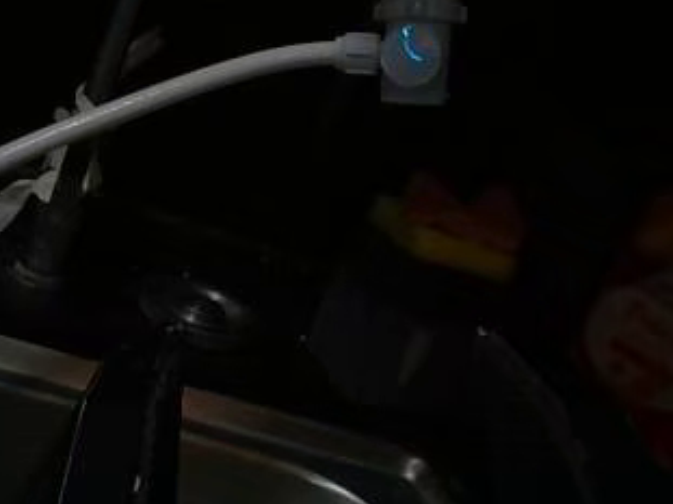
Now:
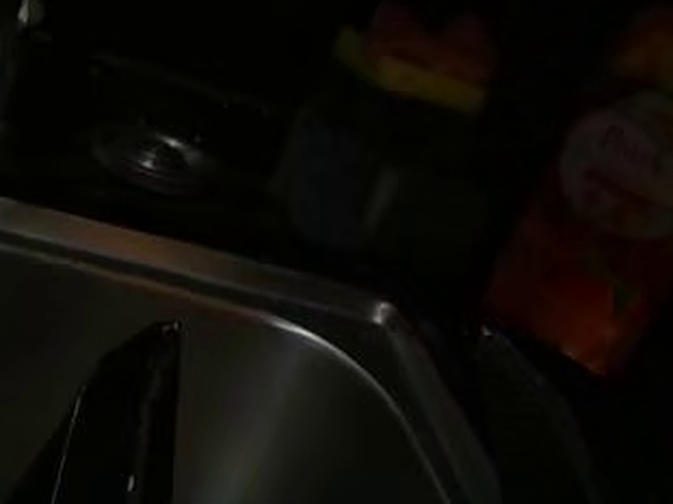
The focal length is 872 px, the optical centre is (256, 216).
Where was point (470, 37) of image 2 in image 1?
[499, 208]
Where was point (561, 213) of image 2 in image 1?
[588, 380]
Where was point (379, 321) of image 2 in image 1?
[411, 477]
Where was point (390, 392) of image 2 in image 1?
out of view
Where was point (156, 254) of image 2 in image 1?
[198, 409]
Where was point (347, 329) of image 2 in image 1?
[380, 486]
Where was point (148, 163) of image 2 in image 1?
[191, 318]
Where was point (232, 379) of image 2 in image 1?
out of view
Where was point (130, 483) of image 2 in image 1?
on the gripper
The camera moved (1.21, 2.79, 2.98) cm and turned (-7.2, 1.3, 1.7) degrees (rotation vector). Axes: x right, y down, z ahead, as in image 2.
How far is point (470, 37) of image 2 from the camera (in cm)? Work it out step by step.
Same point in image 1: (499, 208)
Lens distortion: small
Corrected for the turn = (499, 208) rotated by (7.2, -1.3, -1.7) degrees = (478, 91)
Shift in y = 91 - 37 = 54 px
Pixels from centre = 91 - 216 = -125 px
Depth = (focal length × move down - pixels from centre × move ahead) / shift = (872 × 2.79 - (-125) × 2.98) / 54 = (2432.88 - (-372.5)) / 54 = 2805.38 / 54 = 52.0 cm
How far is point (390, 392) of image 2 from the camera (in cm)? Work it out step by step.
Same point in image 1: out of view, so can't triangulate
Depth by eye ≈ 47.9 cm
